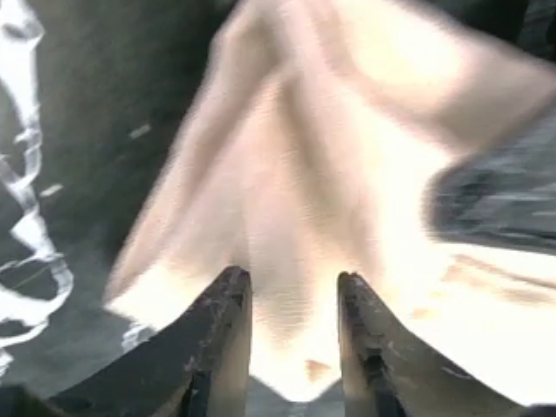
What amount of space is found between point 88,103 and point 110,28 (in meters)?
0.02

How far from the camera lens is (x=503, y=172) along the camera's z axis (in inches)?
5.31

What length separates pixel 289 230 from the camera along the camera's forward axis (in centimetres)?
16.9

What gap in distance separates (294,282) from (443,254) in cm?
3.9

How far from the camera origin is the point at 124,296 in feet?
0.57

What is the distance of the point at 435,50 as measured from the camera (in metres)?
0.16

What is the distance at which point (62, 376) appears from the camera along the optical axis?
18.4 cm

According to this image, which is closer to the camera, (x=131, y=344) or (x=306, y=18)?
(x=306, y=18)

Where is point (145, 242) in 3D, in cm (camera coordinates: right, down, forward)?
(-3.3, 0.9, 17.1)

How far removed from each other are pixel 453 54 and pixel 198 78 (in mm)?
62

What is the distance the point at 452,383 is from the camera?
0.09 meters

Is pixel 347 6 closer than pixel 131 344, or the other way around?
pixel 347 6

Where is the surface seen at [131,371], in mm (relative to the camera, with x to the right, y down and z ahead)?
(-19, 21, 89)

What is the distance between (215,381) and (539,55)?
0.431 feet

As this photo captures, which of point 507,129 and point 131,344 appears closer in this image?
point 507,129

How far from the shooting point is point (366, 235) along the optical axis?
6.50 inches

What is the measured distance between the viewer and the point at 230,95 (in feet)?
0.53

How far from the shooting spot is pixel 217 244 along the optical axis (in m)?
0.17

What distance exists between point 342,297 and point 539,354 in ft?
0.28

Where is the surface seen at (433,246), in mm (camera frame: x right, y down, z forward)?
(39, 10, 168)

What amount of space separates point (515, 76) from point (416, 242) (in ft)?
0.16
